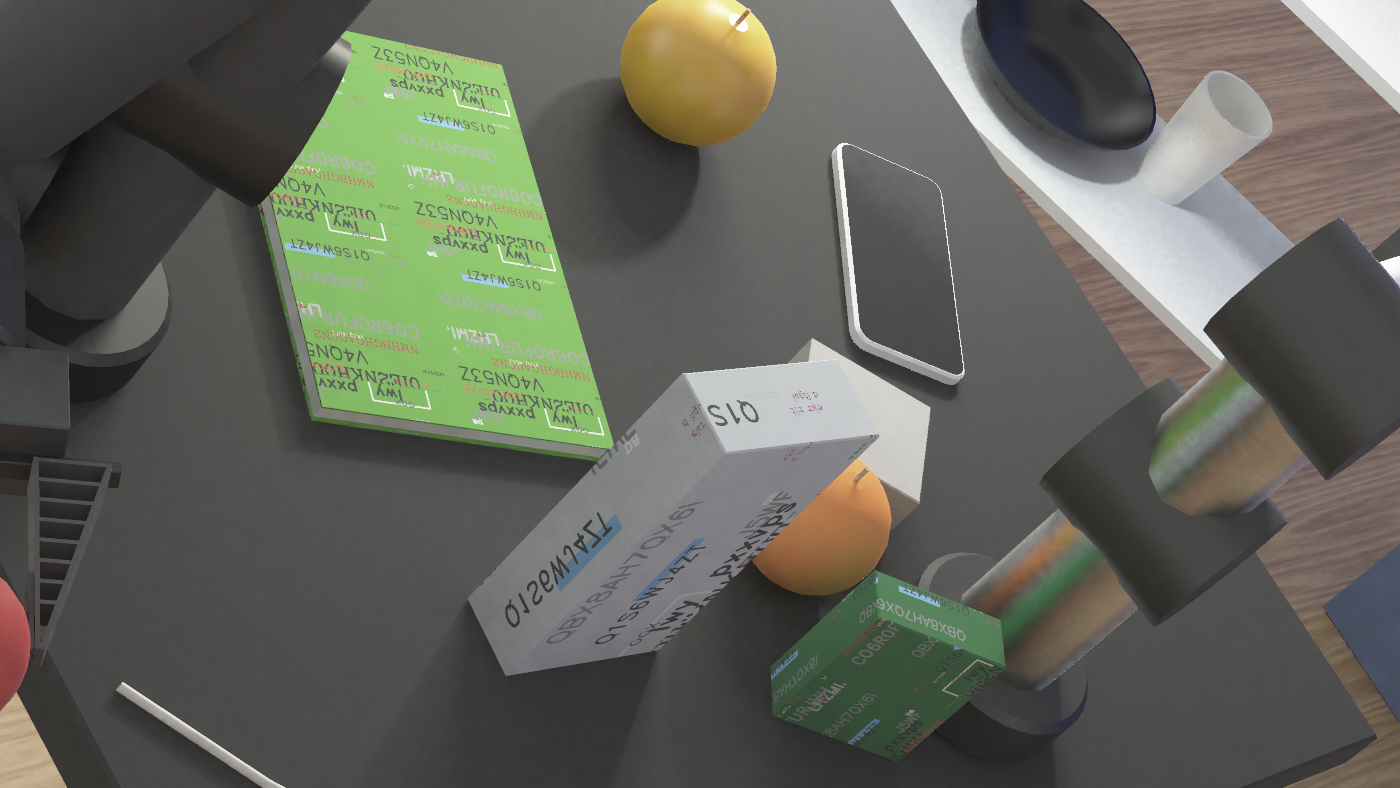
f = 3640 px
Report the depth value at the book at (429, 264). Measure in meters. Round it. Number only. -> 1.7
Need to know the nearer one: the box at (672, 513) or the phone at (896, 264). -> box
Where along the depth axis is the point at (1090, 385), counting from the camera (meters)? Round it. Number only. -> 2.0
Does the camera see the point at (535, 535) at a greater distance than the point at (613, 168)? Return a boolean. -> False
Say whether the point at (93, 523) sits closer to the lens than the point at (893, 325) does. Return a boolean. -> True
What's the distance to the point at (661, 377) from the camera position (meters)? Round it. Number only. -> 1.8
